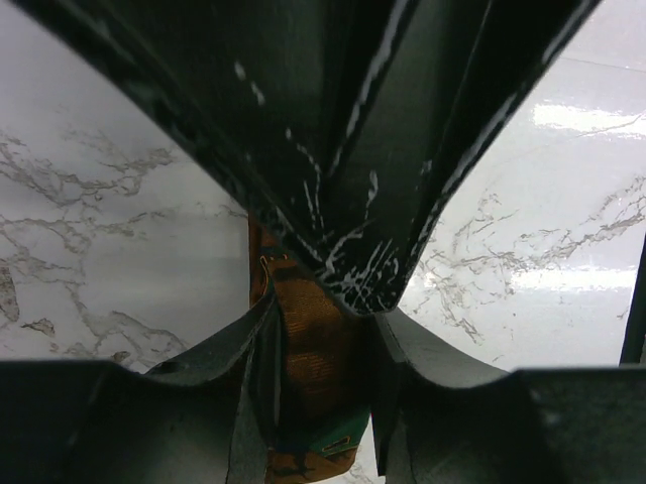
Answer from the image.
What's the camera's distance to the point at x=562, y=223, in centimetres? About 19.7cm
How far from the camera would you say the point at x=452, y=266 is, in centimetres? About 18.8cm
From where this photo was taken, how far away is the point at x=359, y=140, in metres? About 0.057m
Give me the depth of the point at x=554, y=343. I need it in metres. About 0.209m
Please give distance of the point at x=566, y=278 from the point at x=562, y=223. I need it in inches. About 1.2in
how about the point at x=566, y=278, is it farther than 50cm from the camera No
